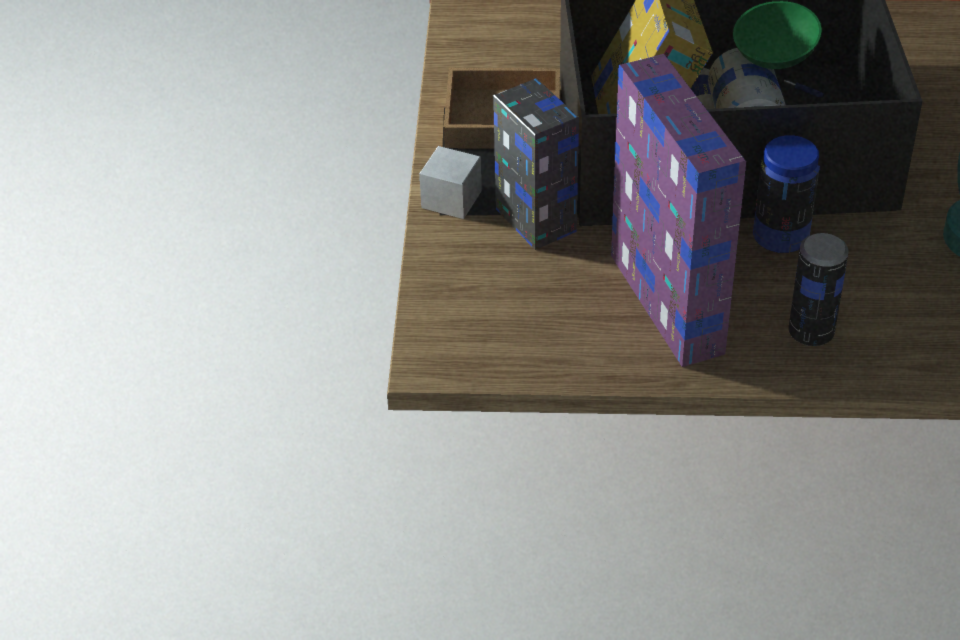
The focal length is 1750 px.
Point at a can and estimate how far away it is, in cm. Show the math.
Position in the image: (818, 289)
Opposite edges: (794, 286), (841, 293)
Apparent size = √((841 - 794)² + (293 - 286)²) = 48 px
Real size ≈ 5.3 cm
Depth = focal length × real size / apparent size = 1750 × 5.3 / 48 = 193.2 cm
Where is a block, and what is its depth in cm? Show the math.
Position in the image: (450, 182)
Opposite edges: (442, 213), (458, 151)
Apparent size = √((458 - 442)² + (213 - 151)²) = 64 px
Real size ≈ 7.9 cm
Depth = focal length × real size / apparent size = 1750 × 7.9 / 64 = 216.0 cm
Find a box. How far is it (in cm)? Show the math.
Position in the image: (675, 208)
Opposite edges: (672, 351), (683, 79)
Apparent size = √((683 - 672)² + (351 - 79)²) = 272 px
Real size ≈ 31.5 cm
Depth = focal length × real size / apparent size = 1750 × 31.5 / 272 = 202.7 cm
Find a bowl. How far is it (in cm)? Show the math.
Position in the image: (777, 34)
Opposite edges: (733, 35), (820, 35)
Apparent size = 820 - 733 = 87 px
Real size ≈ 10.7 cm
Depth = focal length × real size / apparent size = 1750 × 10.7 / 87 = 215.2 cm
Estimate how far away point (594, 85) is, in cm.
226.6
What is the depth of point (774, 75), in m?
2.199
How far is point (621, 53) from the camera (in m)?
2.209
